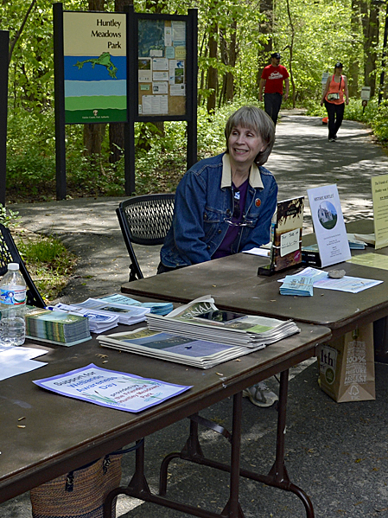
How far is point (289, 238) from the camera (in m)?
3.998
